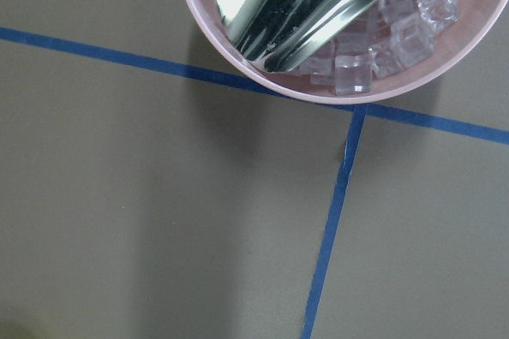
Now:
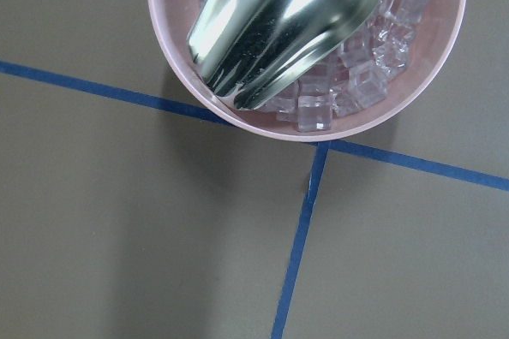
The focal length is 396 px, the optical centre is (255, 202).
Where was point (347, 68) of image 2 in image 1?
[388, 24]
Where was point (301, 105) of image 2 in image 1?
[338, 66]
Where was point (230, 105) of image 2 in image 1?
[261, 69]
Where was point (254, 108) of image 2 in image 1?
[288, 70]
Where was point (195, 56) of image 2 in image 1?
[223, 17]
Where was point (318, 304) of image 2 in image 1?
[354, 278]
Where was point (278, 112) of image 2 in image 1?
[313, 75]
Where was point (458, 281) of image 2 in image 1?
[504, 254]
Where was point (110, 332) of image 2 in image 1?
[142, 306]
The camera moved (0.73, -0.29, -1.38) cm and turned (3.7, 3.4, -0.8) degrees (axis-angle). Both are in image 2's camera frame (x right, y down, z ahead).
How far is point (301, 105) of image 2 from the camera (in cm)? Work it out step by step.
Match in image 1: (338, 66)
Lens distortion: small
Corrected for the turn = (338, 66) rotated by (-3.7, -3.4, 0.8) degrees = (314, 96)
Disparity in x = 314 − 301 = 13 px
Pixels from centre = 314 − 255 = 59 px
Depth = (focal length × move right − pixels from centre × move ahead) / disparity = (396 × 0.73 − 59 × (-1.38)) / 13 = (289.08 − (-81.42)) / 13 = 370.5 / 13 = 28.5 cm
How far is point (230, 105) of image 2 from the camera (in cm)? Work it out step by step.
Match in image 1: (261, 69)
Lens distortion: small
Corrected for the turn = (261, 69) rotated by (-3.7, -3.4, 0.8) degrees = (239, 97)
Disparity in x = 239 − 230 = 9 px, too small to triangulate
Depth ≈ 28.2 cm
